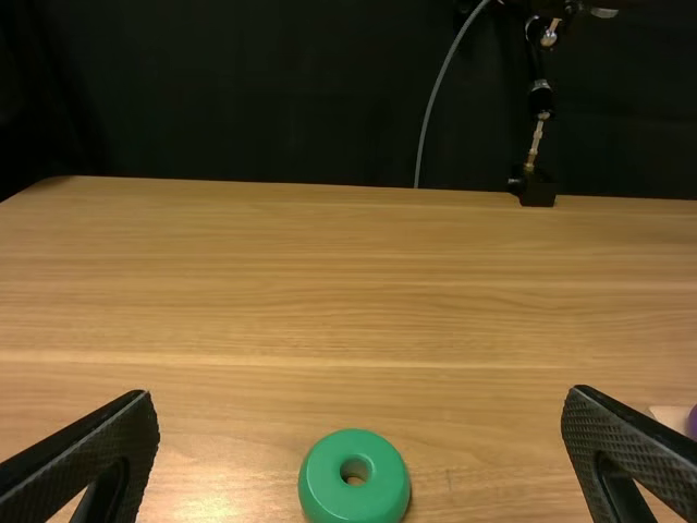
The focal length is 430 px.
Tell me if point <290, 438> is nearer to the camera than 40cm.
Yes

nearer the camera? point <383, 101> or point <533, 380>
Point <533, 380>

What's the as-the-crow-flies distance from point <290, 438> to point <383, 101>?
53.0cm

